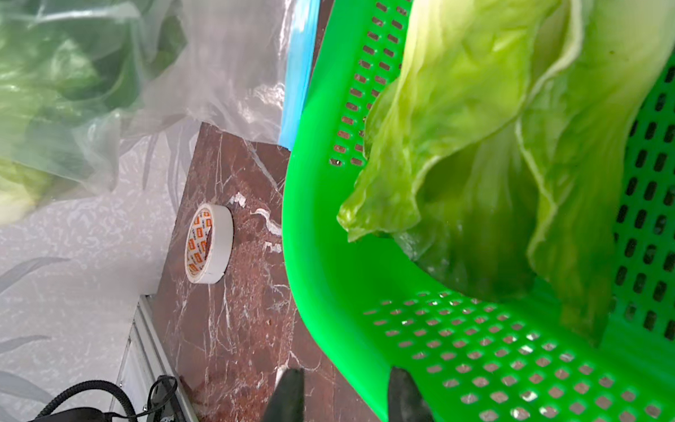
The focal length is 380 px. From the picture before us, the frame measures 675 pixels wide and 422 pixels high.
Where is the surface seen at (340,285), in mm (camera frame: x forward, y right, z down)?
(179, 1, 31)

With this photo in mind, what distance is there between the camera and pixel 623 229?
164 mm

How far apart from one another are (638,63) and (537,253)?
0.074 m

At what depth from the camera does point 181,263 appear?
59.4cm

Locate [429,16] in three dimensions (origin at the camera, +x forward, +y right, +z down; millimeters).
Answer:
(140, 35, -70)

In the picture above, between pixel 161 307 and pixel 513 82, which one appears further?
pixel 161 307

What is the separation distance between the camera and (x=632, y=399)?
5.66 inches

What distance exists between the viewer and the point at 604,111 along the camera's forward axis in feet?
0.391

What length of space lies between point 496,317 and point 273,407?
13.0 centimetres

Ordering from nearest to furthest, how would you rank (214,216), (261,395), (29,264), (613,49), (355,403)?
(613,49) → (355,403) → (261,395) → (214,216) → (29,264)

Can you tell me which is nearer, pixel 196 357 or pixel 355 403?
pixel 355 403

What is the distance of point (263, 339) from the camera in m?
0.385

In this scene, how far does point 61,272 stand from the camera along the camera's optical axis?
65.2cm

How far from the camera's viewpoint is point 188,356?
1.699ft

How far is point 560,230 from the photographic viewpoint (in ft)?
0.349

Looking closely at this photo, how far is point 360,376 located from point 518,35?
0.381ft

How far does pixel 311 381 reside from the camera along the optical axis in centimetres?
31.9

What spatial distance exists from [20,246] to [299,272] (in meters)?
0.642

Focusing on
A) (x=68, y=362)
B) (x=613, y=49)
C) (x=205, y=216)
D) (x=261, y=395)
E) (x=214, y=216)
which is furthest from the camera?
(x=68, y=362)

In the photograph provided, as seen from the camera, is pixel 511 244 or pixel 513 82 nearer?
pixel 513 82

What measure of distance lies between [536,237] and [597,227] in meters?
0.038

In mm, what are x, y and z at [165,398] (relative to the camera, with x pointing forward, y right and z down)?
(513, -219, 218)
